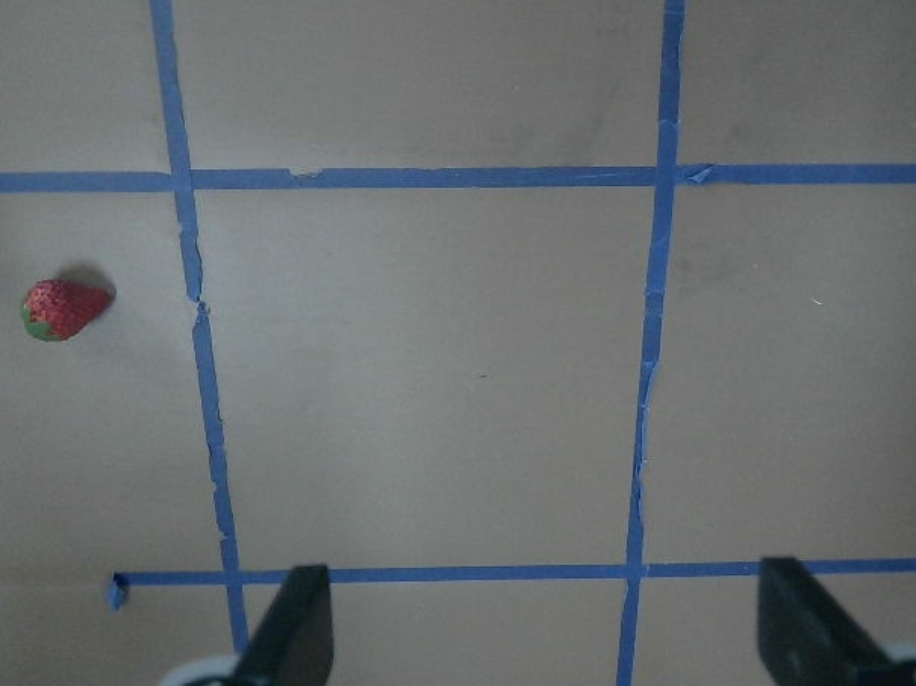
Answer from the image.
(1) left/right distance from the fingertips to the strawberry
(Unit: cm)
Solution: 22.4 cm left
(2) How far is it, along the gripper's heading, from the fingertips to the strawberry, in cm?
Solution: 18.7 cm
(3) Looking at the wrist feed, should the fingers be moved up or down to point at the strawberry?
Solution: Up
